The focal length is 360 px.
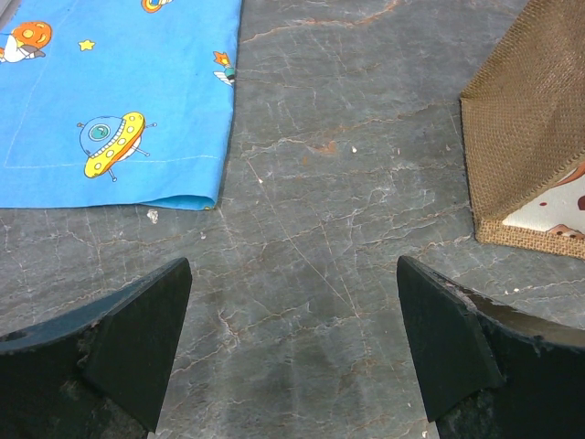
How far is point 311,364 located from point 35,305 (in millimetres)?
149

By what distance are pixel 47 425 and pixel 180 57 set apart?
0.264 m

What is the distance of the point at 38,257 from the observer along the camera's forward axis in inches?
7.86

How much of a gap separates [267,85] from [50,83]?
0.156 metres

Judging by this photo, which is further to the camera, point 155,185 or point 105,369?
point 155,185

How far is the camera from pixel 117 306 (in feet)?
0.317

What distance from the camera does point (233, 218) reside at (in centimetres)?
22.3

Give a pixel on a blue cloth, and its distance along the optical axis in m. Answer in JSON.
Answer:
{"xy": [110, 101], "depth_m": 0.249}

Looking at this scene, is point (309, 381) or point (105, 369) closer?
point (105, 369)

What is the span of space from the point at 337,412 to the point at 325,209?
0.116 m

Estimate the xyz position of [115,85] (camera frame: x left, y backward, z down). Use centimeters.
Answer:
(13.2, -25.6, -9.6)

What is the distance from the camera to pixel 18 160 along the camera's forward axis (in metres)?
0.225

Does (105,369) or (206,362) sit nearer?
(105,369)

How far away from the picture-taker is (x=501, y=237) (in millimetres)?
225

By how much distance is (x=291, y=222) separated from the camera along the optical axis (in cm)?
22.5

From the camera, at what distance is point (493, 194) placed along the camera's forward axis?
0.226 meters

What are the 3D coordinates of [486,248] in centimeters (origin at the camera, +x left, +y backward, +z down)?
(-12.1, -22.8, 1.9)

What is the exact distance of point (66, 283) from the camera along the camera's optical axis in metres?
0.194
